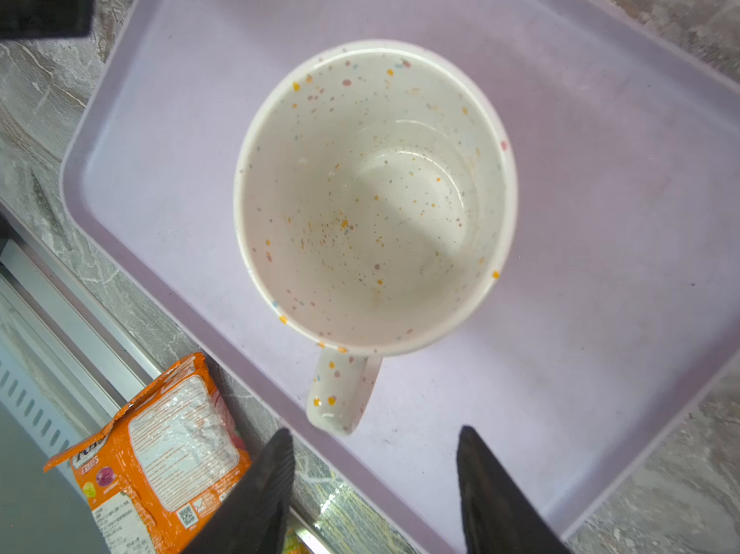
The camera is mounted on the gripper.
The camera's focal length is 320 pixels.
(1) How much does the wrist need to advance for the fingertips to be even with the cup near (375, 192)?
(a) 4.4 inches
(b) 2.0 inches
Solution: (a)
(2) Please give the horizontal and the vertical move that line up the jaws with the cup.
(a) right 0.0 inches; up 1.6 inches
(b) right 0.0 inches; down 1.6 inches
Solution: (a)
